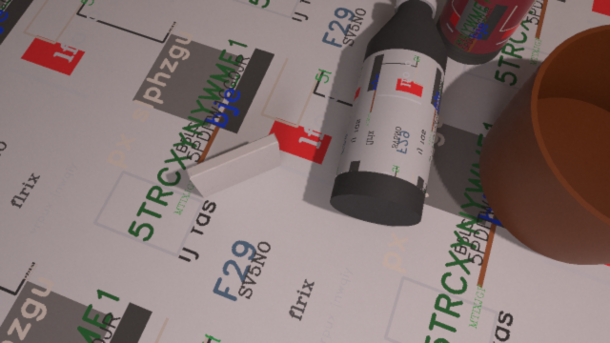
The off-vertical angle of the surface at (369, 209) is 0 deg.
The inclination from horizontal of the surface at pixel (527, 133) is 89 deg.
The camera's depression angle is 70 deg.
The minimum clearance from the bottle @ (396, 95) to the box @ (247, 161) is 4.0 centimetres.
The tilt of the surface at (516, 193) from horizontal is 87 deg.
